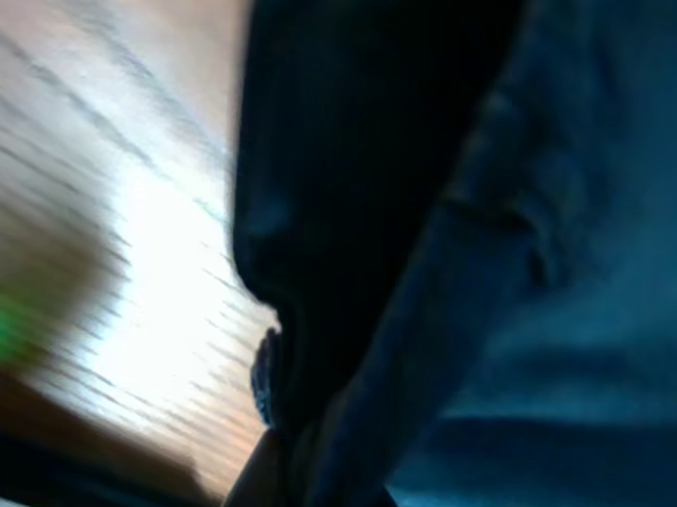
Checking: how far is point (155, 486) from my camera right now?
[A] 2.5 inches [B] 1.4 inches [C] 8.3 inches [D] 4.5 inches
C
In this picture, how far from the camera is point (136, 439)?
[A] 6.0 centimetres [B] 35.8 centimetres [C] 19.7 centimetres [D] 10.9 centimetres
C
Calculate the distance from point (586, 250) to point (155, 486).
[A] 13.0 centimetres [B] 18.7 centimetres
B
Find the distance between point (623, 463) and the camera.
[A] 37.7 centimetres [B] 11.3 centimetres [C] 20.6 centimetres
C
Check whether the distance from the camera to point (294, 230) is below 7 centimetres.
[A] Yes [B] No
B
